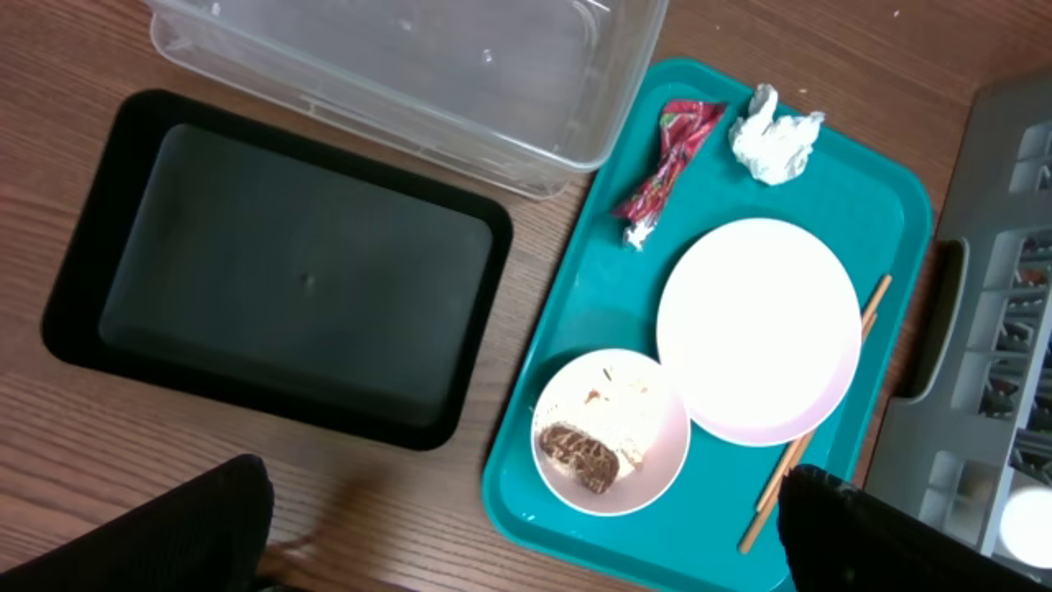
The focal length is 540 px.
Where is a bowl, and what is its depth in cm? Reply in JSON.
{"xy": [663, 425], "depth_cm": 41.0}
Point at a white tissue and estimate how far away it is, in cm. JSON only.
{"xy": [773, 142], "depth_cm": 42.9}
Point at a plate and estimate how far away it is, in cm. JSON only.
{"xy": [758, 313], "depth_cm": 45.4}
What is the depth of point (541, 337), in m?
0.417
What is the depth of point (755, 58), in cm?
46.5
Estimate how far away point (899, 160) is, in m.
0.490
